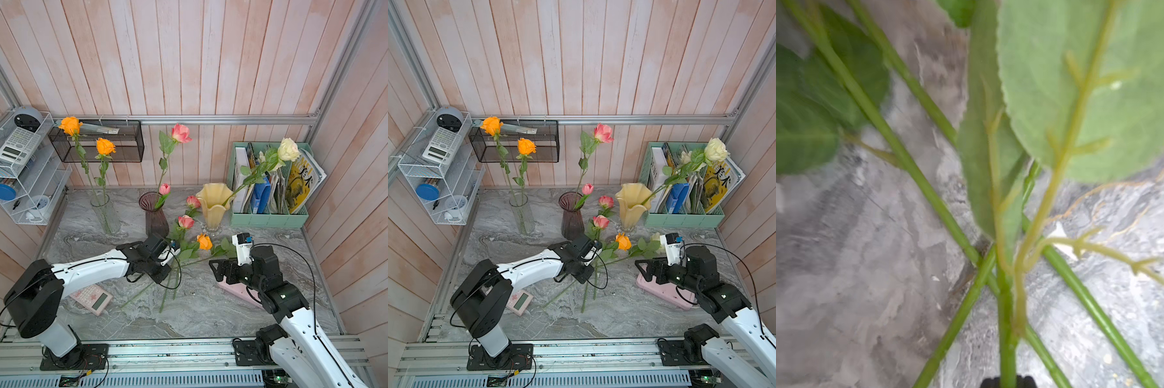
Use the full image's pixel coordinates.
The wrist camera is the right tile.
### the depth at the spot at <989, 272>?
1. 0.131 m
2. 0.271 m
1.

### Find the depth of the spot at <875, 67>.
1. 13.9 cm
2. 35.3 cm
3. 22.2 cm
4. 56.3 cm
1.

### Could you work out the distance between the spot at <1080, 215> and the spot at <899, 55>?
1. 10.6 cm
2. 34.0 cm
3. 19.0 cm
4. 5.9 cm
1.

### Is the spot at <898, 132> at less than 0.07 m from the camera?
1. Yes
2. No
2.

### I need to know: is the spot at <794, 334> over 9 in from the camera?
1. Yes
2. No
2.

